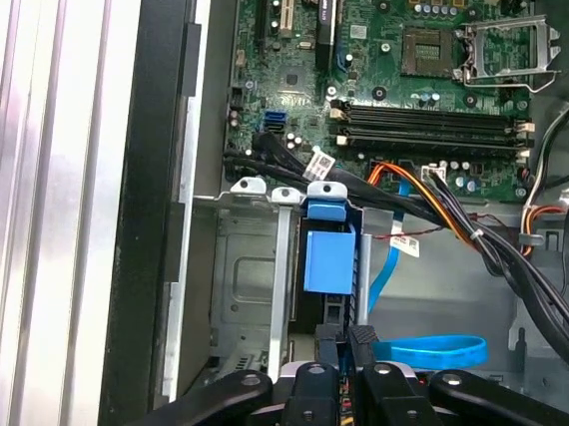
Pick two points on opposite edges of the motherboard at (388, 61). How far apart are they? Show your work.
Physical size ≈ 23.3 cm
Edges: (235, 45), (526, 76)
Size in the image = √((526 - 235)² + (76 - 45)²) = 293 px
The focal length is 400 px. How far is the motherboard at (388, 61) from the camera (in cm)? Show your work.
Distance from the camera = focal length · physical size / size in the image = 400 · 23.3 / 293 = 31.8 cm
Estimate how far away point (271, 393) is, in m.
0.106
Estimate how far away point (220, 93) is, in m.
0.284
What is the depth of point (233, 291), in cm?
31.9
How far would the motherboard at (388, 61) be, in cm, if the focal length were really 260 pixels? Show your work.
Distance from the camera = focal length · physical size / size in the image = 260 · 23.3 / 293 = 20.7 cm
